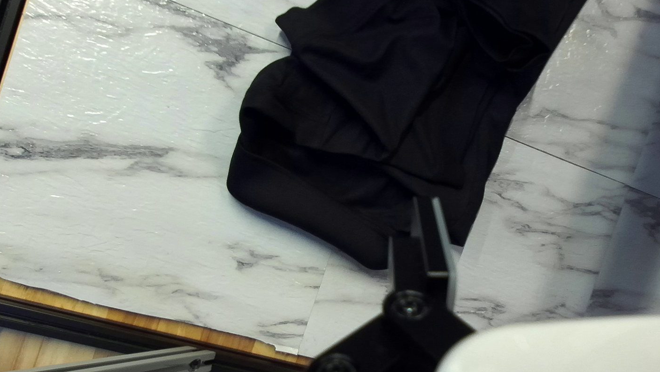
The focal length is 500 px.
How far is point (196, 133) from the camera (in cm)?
44.2
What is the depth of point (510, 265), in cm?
54.0
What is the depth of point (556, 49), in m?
0.525
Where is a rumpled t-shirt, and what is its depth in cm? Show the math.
Pixel: (380, 101)
Edges: (295, 8), (510, 120)
Size in pixels = √((510 − 295)² + (120 − 8)²) = 242 px
Real size ≈ 23.4 cm
Depth = focal length × real size / size in pixels = 500 × 23.4 / 242 = 48.3 cm
